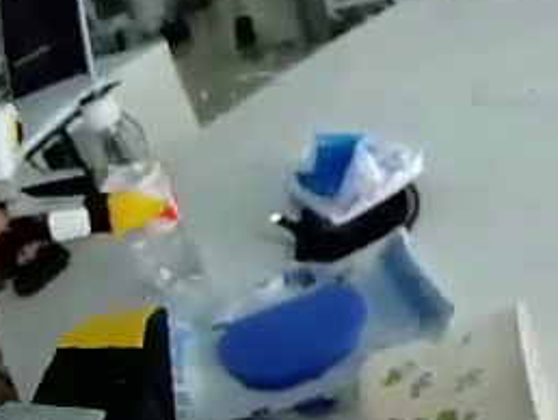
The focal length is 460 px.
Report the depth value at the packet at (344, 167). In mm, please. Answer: Maybe 386 mm.
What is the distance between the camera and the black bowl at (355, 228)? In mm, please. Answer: Maybe 370 mm.
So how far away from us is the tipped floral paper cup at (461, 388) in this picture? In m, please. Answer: The tipped floral paper cup at (461, 388) sits about 0.176 m away.
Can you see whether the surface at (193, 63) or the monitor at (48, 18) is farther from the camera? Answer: The surface at (193, 63) is further away.
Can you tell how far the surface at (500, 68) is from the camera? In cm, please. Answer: It's roughly 54.0 cm from the lens.
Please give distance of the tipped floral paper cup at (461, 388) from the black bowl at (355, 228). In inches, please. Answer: Around 8.1 in, point to point.
